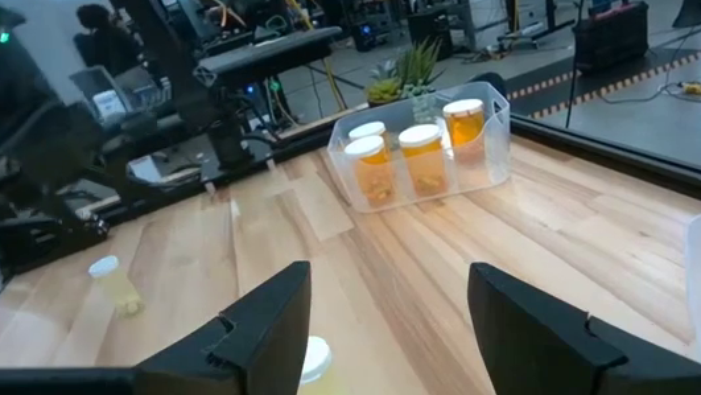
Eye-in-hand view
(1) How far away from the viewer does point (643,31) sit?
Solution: Around 302.0 cm.
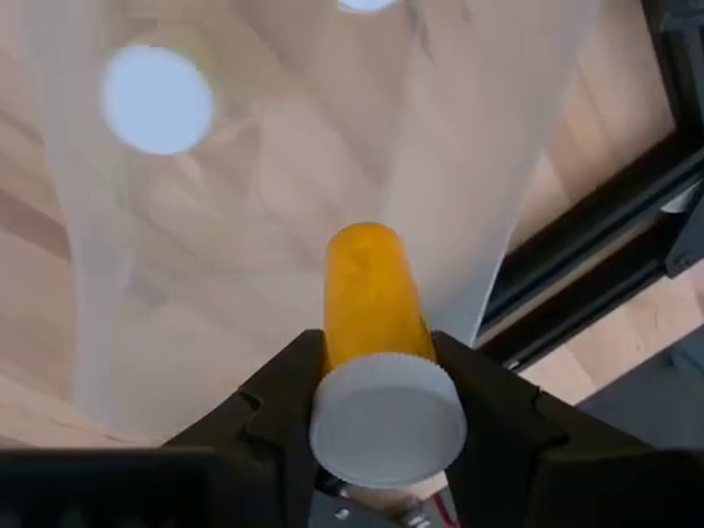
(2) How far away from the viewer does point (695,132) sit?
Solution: Around 24.4 cm.
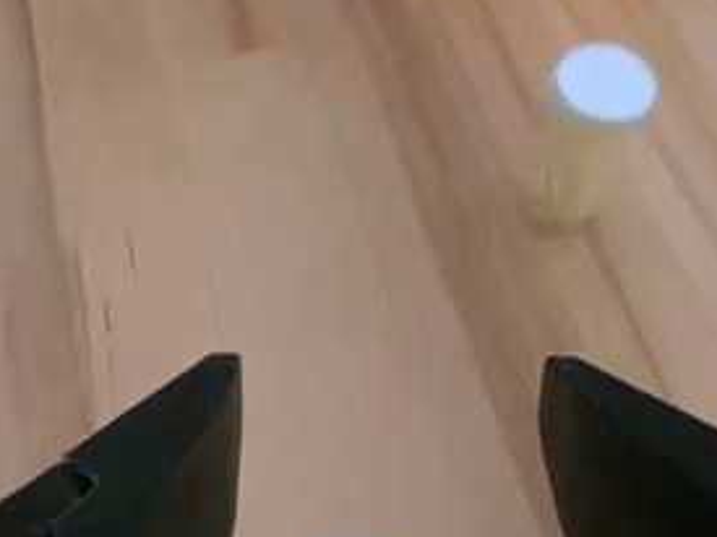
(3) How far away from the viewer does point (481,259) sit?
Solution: Around 27.0 cm.
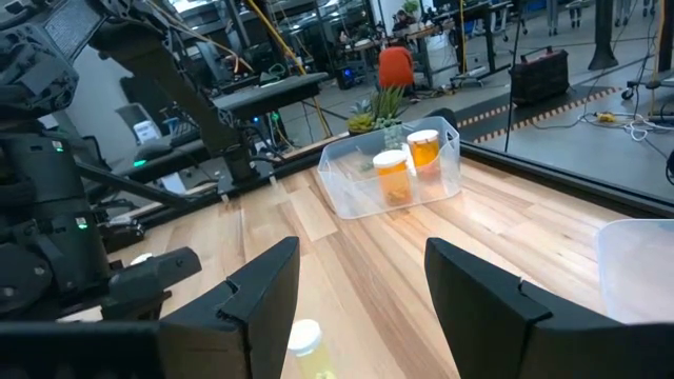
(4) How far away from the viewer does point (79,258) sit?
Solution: Around 23.5 cm.
